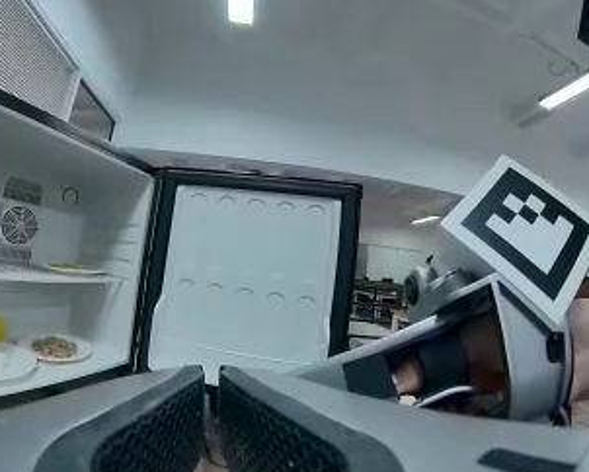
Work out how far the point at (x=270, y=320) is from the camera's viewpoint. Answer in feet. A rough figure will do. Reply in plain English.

Looking through the camera, the point at (x=270, y=320) is about 2 feet away.

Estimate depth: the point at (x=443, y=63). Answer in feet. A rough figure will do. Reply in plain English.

The distance from the camera to the point at (x=443, y=63) is 11 feet.

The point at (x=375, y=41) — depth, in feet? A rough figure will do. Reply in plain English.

From the lens, the point at (x=375, y=41) is about 10 feet away.

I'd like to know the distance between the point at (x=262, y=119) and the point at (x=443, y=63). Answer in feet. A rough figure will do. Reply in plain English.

distance from the point at (x=262, y=119) to the point at (x=443, y=63) is roughly 8 feet

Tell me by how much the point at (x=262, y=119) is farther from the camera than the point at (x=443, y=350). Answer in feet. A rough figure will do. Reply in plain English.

The front-to-back separation from the point at (x=443, y=350) back to the point at (x=262, y=119) is 9 feet.

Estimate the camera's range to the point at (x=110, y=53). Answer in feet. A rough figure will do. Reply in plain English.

The camera is separated from the point at (x=110, y=53) by 7 feet.

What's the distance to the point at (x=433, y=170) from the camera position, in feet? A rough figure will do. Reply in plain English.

Measured from the camera, the point at (x=433, y=170) is 11 feet away.

